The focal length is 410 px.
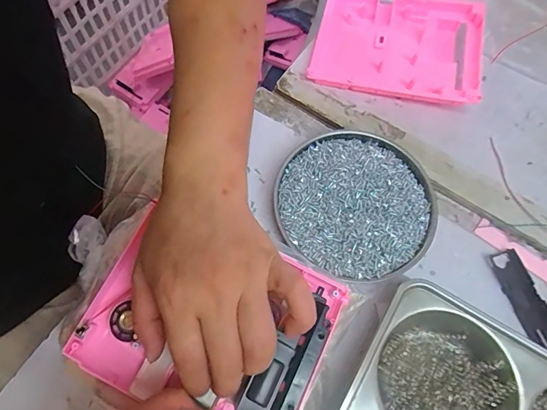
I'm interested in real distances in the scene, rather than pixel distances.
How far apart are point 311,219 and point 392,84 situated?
0.539ft

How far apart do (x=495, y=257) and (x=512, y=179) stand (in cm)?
7.6

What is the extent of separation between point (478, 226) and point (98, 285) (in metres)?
0.324

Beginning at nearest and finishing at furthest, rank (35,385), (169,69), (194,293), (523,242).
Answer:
(194,293), (35,385), (523,242), (169,69)

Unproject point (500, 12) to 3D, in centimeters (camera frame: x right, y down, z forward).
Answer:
(24.1, -20.6, 44.7)

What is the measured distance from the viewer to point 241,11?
11.84 inches

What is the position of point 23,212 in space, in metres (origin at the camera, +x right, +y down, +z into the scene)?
(-0.241, 0.007, 0.383)

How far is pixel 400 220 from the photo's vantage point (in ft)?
1.167

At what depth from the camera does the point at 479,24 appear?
422 mm

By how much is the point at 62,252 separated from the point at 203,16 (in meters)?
0.262

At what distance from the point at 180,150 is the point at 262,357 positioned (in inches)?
5.55

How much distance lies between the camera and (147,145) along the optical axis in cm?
47.0

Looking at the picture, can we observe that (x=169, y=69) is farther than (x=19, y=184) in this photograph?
Yes

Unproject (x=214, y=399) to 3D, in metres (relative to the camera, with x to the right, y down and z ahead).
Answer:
(-0.039, 0.127, 0.272)

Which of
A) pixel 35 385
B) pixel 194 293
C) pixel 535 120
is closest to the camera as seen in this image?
pixel 194 293

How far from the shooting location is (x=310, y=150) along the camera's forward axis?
37.4 centimetres

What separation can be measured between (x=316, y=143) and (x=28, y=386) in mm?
306

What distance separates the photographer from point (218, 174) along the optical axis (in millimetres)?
272

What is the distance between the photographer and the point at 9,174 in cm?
37.1

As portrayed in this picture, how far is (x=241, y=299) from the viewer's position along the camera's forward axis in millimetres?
235

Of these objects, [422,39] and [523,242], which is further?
[422,39]

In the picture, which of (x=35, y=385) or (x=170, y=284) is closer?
(x=170, y=284)

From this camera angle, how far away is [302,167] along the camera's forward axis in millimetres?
365
